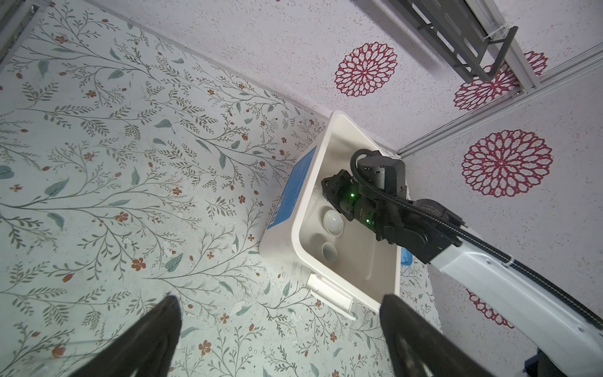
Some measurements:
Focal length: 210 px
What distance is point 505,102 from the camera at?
68.6 centimeters
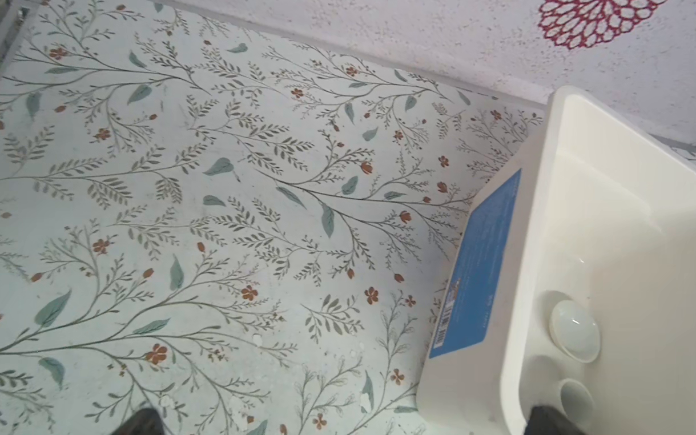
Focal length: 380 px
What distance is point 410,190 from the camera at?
48.5 centimeters
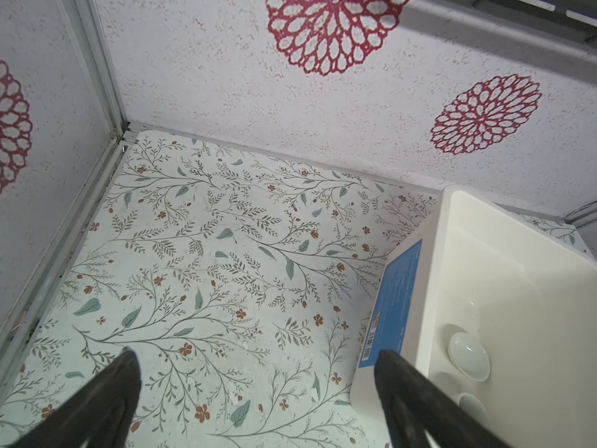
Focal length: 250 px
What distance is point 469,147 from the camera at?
62.1 centimeters
